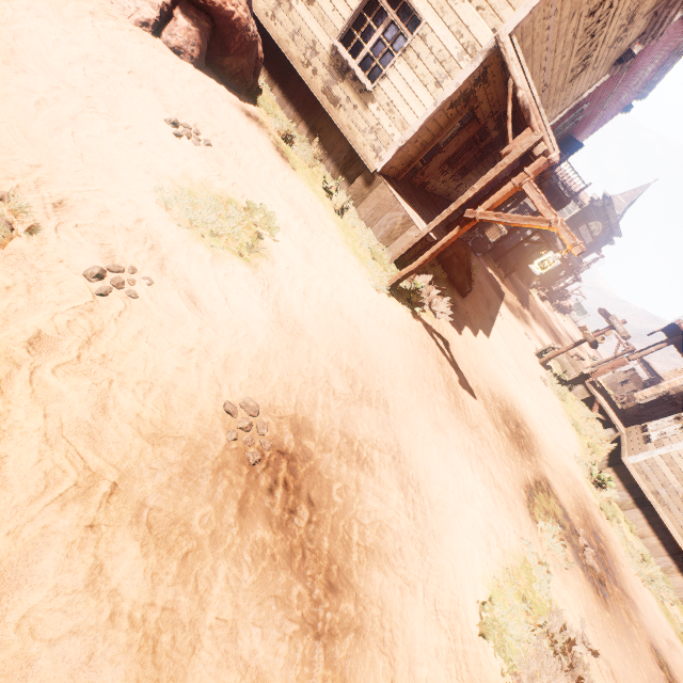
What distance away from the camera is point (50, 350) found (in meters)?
2.37

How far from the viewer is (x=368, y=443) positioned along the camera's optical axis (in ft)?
13.7

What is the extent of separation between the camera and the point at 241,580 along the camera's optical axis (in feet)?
8.01

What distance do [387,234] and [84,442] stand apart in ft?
23.6

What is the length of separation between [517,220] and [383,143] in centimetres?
372

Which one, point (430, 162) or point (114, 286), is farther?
point (430, 162)

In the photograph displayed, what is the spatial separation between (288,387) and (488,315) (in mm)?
10963

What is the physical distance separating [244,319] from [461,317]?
7824mm

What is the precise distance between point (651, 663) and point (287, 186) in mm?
11540

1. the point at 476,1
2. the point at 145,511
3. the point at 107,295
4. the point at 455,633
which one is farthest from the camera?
the point at 476,1

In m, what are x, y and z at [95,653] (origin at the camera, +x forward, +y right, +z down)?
(1.79, -1.29, 1.63)

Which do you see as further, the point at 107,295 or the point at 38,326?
the point at 107,295

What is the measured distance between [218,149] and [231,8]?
3034 millimetres

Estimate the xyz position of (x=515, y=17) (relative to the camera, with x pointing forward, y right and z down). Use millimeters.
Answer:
(5961, 3046, -5654)

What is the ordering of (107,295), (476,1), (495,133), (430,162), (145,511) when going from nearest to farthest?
(145,511)
(107,295)
(476,1)
(430,162)
(495,133)

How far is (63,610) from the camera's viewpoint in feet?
5.86

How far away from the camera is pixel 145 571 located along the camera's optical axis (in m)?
2.09

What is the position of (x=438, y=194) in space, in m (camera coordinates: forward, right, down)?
(12.93, 3.66, -5.56)

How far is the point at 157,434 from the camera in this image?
255 centimetres

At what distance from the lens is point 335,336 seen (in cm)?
494

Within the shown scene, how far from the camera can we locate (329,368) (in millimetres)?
4414

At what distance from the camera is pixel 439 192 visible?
12.8 metres

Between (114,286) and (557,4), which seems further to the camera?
(557,4)
